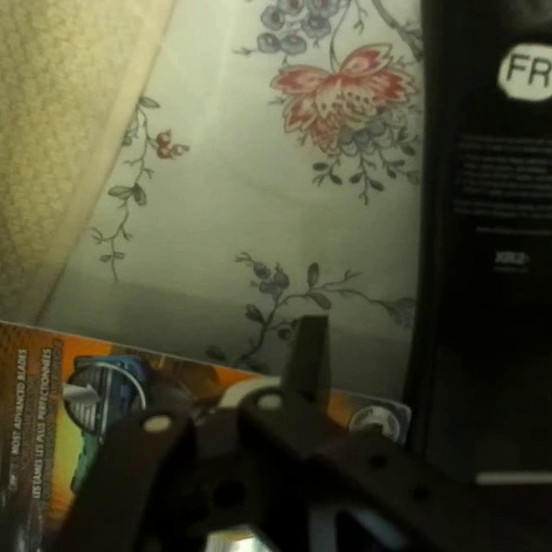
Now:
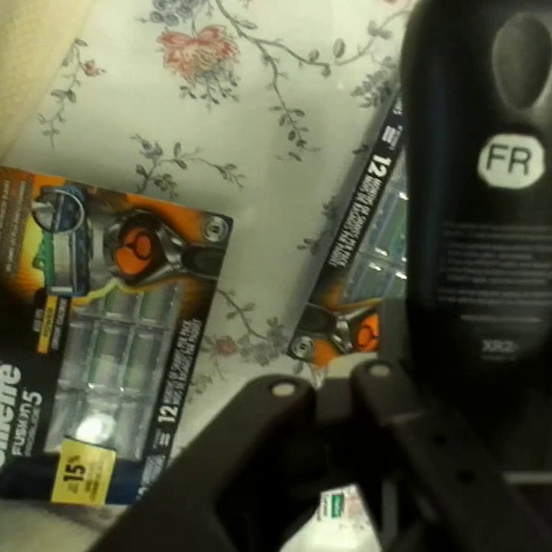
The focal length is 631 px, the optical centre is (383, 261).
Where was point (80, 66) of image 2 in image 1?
[149, 144]
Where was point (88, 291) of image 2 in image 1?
hidden
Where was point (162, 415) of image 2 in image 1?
out of view
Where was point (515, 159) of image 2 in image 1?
moved
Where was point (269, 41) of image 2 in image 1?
hidden
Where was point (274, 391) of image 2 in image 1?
on the gripper
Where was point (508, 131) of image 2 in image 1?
moved
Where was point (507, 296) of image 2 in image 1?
moved
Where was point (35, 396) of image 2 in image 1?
out of view
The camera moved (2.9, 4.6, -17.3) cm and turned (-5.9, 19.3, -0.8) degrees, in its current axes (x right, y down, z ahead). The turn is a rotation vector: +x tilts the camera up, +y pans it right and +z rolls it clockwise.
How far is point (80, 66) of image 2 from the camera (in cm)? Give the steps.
In image 1: (149, 144)
Lens distortion: small
Corrected for the turn = (149, 144) rotated by (5.9, -19.3, 0.8) degrees = (-150, 35)
Shift in x = -150 - 80 = -230 px
Pixels from centre = -150 - 383 = -533 px
Depth = (focal length * move right - pixels from centre * move ahead) / shift = (631 * 2.9 - (-533) * (-17.3)) / (-230) = (1829.9 - 9220.9) / (-230) = -7391 / (-230) = 32.1 cm
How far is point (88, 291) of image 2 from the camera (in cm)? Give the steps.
In image 1: hidden, so can't triangulate
Estimated depth: about 33.8 cm
